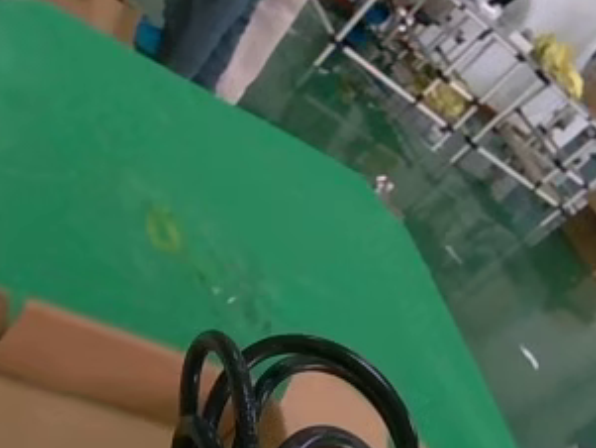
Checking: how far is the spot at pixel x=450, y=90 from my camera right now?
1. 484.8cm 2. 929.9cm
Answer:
1.
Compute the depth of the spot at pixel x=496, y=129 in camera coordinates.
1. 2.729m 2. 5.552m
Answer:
2.
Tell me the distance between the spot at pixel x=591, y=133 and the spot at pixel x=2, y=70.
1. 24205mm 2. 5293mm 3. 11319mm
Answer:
2.
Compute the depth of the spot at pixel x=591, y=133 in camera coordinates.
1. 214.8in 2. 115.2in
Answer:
1.
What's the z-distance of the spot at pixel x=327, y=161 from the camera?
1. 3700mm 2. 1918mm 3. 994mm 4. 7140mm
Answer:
3.
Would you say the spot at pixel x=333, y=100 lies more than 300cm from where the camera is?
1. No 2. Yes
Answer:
2.
